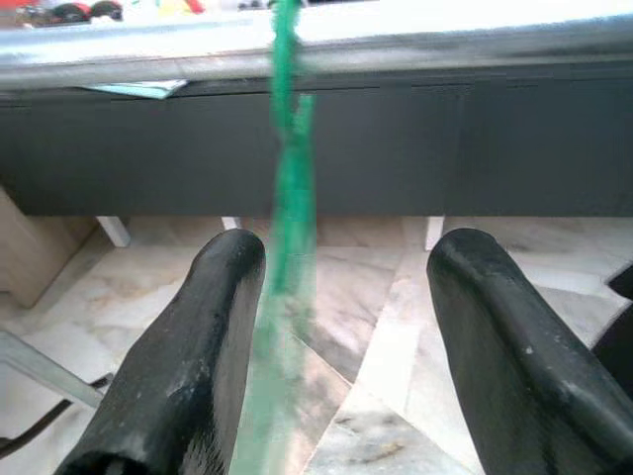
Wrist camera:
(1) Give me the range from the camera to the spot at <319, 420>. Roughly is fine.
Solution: 79 cm
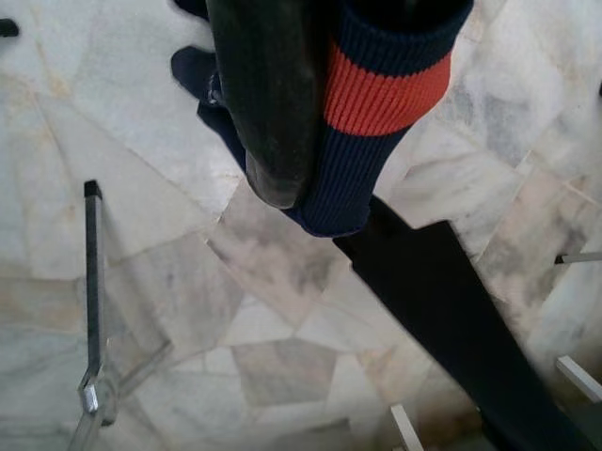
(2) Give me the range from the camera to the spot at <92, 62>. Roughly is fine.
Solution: 59 cm
